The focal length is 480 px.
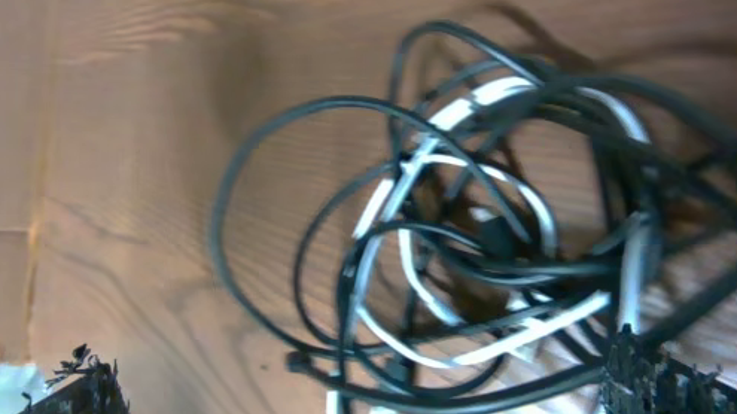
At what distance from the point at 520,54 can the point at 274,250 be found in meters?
0.180

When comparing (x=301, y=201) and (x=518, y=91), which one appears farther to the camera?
(x=301, y=201)

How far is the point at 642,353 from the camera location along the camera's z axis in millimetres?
85

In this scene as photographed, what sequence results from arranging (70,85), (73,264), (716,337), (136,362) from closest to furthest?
(716,337), (136,362), (73,264), (70,85)

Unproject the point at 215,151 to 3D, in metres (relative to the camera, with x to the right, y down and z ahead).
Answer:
(-0.115, -0.041, 0.357)

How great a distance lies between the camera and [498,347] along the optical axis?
0.168m

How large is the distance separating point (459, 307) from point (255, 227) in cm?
15.9

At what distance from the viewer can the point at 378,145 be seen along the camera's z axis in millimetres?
244

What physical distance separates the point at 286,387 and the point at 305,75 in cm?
18.6

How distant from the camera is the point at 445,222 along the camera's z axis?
8.36 inches

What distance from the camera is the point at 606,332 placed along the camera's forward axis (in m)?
0.157

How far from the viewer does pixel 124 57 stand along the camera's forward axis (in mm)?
504

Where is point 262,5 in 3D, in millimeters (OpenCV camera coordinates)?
(-71, -135, 324)

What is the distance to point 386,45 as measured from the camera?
244 millimetres

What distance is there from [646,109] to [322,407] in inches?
8.19

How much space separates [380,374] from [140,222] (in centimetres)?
33.0

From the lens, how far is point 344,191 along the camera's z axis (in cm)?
25.6

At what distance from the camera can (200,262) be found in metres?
0.362

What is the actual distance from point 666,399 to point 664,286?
9.0 centimetres

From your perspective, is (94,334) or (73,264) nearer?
(94,334)

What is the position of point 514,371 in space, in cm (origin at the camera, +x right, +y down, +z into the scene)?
(5.6, 6.4, 18.6)

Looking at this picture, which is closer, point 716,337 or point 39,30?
point 716,337

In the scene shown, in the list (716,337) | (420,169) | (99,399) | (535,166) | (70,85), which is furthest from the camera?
(70,85)
